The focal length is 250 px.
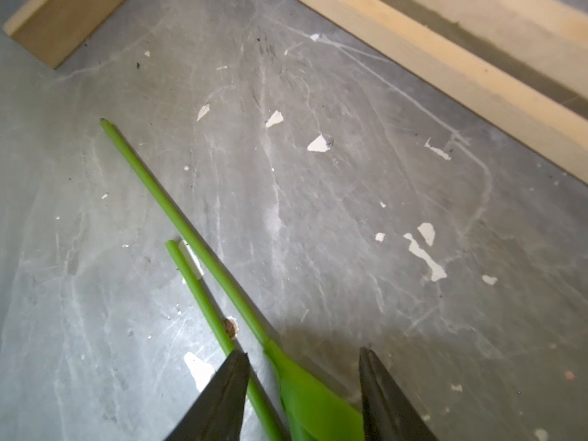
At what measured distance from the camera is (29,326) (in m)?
0.132

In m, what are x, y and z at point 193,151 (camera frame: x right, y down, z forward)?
(-0.056, -0.036, 0.140)

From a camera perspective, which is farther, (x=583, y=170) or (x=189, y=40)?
(x=189, y=40)

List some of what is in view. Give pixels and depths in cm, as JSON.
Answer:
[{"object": "long stem", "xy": [173, 214], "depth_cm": 13.1}, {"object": "shorter stem", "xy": [200, 290], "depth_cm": 12.0}]

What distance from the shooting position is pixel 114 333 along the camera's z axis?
124 mm

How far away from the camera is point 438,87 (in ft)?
0.415

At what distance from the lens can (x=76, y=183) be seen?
0.147m

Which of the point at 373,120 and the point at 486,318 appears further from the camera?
the point at 373,120

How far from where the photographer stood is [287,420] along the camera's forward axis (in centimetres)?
10.4

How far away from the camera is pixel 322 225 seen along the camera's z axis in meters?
0.121

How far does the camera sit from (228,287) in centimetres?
12.0

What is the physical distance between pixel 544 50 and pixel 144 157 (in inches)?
8.19

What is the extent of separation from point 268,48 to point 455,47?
0.097 meters

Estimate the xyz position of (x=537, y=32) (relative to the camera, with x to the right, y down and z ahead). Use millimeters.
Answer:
(111, -80, 112)

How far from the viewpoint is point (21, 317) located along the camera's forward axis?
133 millimetres

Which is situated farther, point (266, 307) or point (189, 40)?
point (189, 40)

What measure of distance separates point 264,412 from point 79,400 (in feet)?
0.299

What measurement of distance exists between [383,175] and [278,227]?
5.7cm
